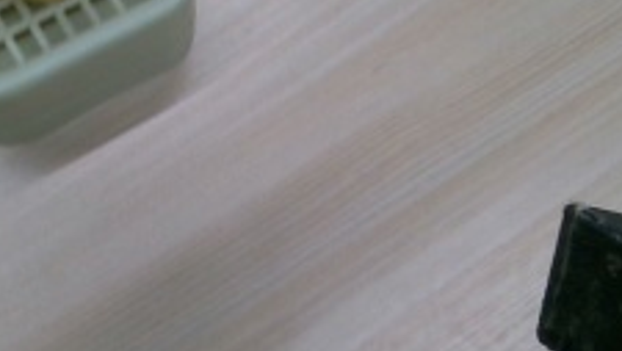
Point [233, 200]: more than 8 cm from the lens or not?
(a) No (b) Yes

b

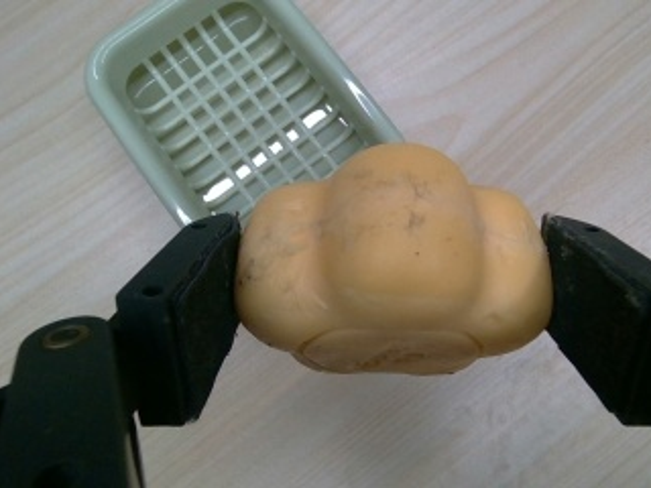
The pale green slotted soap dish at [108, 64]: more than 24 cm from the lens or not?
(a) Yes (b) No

b

